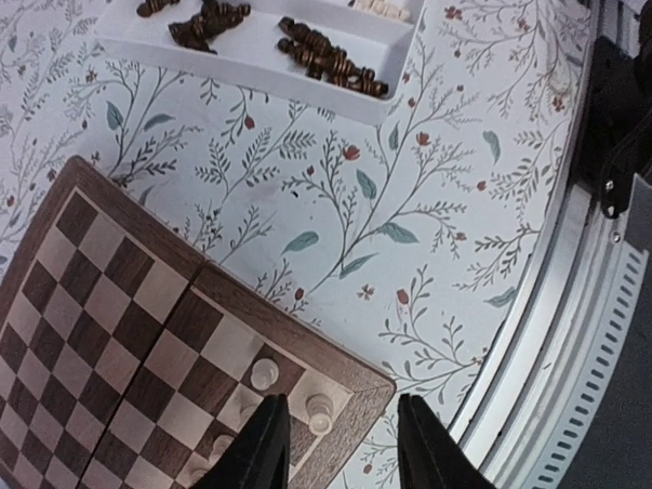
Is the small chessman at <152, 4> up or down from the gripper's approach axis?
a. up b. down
a
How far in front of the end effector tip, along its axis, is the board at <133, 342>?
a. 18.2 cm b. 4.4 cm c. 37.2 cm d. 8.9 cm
d
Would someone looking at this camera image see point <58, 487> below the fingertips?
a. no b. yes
b
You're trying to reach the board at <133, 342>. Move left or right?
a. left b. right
a
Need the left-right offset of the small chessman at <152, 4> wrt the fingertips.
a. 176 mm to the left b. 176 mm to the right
a
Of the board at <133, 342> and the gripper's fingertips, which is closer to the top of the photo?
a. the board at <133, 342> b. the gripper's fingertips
a
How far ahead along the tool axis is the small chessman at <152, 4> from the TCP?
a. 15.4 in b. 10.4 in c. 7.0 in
b
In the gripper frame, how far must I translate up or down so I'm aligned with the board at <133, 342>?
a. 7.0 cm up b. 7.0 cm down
b
